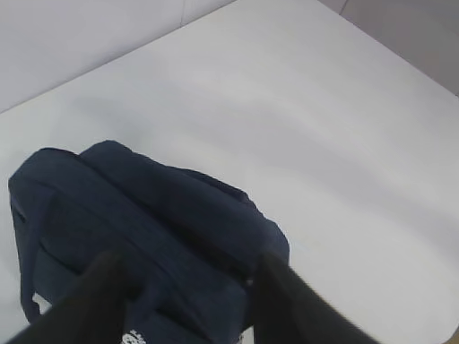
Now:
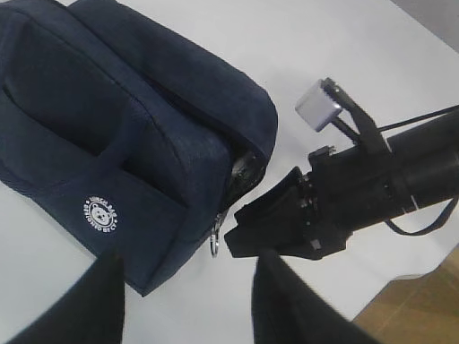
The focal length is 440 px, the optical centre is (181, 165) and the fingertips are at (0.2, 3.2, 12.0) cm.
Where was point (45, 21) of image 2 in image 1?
[70, 194]
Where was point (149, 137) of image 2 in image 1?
[173, 297]
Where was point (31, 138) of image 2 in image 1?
[62, 280]
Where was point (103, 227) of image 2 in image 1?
out of view
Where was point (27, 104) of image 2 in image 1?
[57, 252]
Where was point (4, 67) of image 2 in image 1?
[39, 231]
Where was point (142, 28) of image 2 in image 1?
[157, 175]
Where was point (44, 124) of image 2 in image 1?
[74, 269]
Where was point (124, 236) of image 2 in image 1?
out of view
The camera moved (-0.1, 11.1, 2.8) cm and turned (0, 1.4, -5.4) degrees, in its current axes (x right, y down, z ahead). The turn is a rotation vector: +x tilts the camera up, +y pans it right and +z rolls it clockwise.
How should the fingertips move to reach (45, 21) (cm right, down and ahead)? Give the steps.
In image 1: (70, 194)
Lens distortion: small
Without the rotation = (70, 194) rotated by (0, -1.4, 5.4) degrees = (56, 183)
Disparity in y = 183 - 21 = 162 px
Pixels from centre = 183 - 165 = 18 px
Depth = (focal length * move down - pixels from centre * move ahead) / disparity = (440 * 11.1 - 18 * 2.8) / 162 = (4884 - 50.4) / 162 = 4833.6 / 162 = 29.8 cm
Right of the camera: about -9.1 cm
Down from the camera: about -9.6 cm
From the fingertips = (right, down, depth) - fingertips = (-9.1, -9.6, 29.8) - (0.2, 3.2, 12.0) = (-9.3, -12.8, 17.8) cm
Would the fingertips close on that exact spot? no
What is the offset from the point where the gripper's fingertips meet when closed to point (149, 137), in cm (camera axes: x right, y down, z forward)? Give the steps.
In image 1: (173, 297)
Lens distortion: small
Without the rotation = (173, 297) rotated by (0, -1.4, 5.4) degrees = (150, 295)
Disparity in y = 295 - 137 = 158 px
Pixels from centre = 295 - 165 = 130 px
Depth = (focal length * move down - pixels from centre * move ahead) / disparity = (440 * 11.1 - 130 * 2.8) / 158 = (4884 - 364) / 158 = 4520 / 158 = 28.6 cm
Right of the camera = (x - centre x) * depth / focal length = (149 - 181) * 28.6 / 440 = -2.1 cm
Down from the camera = (y - centre y) * depth / focal length = (137 - 165) * 28.6 / 440 = -1.8 cm
From the fingertips = (right, down, depth) - fingertips = (-2.1, -1.8, 28.6) - (0.2, 3.2, 12.0) = (-2.3, -5.0, 16.6) cm
Would the fingertips close on that exact spot? no
